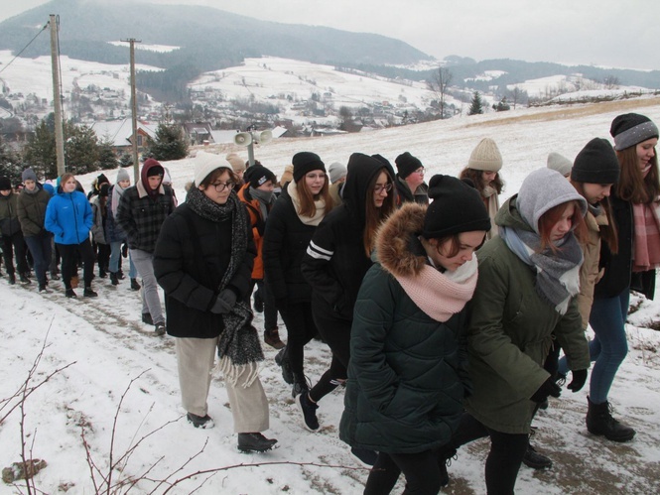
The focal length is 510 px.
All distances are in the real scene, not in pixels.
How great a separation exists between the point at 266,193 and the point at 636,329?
4811 millimetres

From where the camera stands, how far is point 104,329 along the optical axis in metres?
6.39

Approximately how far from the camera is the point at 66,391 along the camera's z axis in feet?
14.8

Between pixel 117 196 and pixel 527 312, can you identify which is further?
pixel 117 196

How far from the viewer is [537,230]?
2581 mm

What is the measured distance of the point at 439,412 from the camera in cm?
250

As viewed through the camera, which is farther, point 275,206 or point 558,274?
point 275,206

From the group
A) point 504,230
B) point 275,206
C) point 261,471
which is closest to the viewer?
point 504,230

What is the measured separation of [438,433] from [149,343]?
4.31m

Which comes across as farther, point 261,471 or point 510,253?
point 261,471

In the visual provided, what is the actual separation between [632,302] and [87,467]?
7173 mm

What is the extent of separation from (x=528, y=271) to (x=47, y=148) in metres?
46.8

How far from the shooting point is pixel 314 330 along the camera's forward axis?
14.8 feet

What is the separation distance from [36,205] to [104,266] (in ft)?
5.50

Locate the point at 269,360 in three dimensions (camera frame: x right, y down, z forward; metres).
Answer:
(-0.64, 1.20, 5.43)

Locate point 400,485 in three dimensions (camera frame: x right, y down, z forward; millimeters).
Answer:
(457, 1544, 3312)

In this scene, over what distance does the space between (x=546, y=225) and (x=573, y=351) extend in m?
0.79

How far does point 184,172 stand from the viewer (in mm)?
32797

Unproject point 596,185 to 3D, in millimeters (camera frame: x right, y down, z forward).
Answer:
(1648, -380, 3148)

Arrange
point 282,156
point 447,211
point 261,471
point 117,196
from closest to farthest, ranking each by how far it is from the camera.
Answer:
point 447,211
point 261,471
point 117,196
point 282,156

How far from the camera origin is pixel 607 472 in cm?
338

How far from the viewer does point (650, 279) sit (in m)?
3.93

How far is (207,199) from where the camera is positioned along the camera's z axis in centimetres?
364
